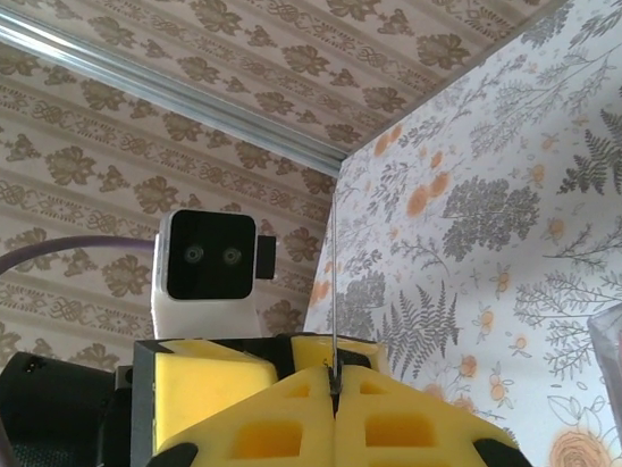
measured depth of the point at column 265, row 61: 66.5 cm
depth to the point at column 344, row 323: 61.3 cm
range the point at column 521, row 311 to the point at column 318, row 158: 57.6 cm
